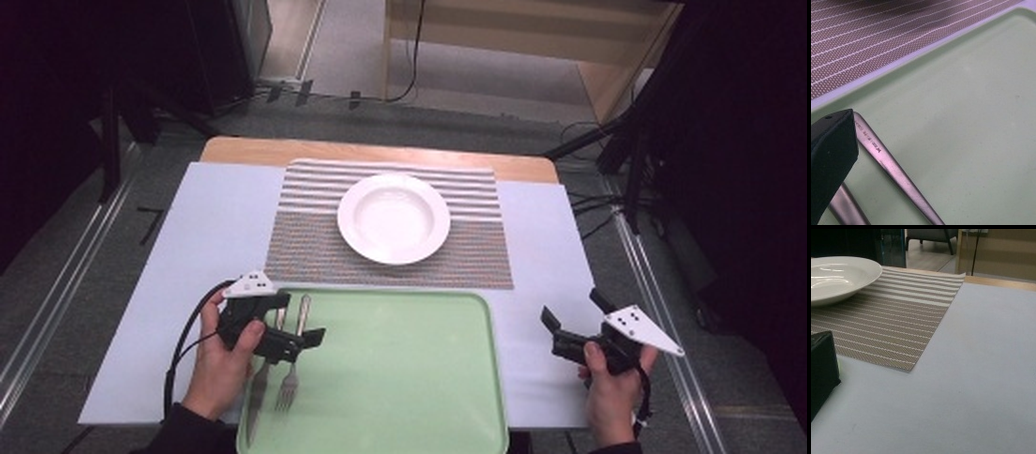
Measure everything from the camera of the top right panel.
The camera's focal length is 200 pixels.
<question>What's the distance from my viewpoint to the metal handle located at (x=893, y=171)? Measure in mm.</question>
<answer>136</answer>
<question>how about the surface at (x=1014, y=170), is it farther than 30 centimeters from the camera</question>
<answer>no</answer>
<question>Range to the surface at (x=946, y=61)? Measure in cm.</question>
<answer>20.6</answer>
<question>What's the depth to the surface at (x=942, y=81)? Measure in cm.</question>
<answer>19.2</answer>
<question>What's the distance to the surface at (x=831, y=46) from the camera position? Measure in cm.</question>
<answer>18.3</answer>
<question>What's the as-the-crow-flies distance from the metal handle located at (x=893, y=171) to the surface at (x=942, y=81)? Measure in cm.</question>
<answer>9.6</answer>
